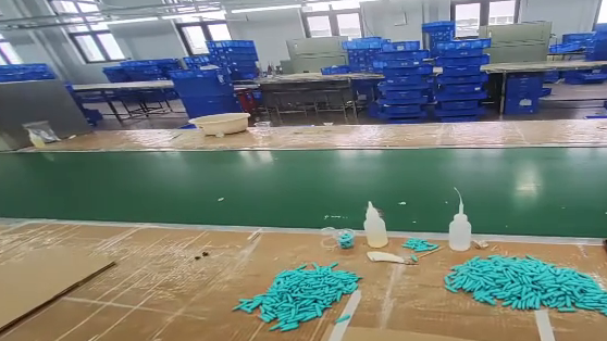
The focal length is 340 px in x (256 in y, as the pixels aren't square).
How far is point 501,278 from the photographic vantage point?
0.413m

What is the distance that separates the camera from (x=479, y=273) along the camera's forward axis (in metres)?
0.437

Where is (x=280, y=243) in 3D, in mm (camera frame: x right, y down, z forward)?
(-40, 181, 665)

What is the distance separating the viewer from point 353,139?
53.03 inches

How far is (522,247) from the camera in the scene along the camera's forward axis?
482 millimetres

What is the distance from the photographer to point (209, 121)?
1848 mm

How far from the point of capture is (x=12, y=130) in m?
2.102

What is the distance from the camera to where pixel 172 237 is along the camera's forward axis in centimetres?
78.8

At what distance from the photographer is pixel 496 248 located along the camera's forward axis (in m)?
0.496

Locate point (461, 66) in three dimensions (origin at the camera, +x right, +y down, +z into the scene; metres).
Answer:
(1.617, -1.444, 3.346)

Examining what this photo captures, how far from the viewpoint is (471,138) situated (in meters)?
1.121

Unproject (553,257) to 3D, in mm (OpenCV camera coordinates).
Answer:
(386, 179, 443)
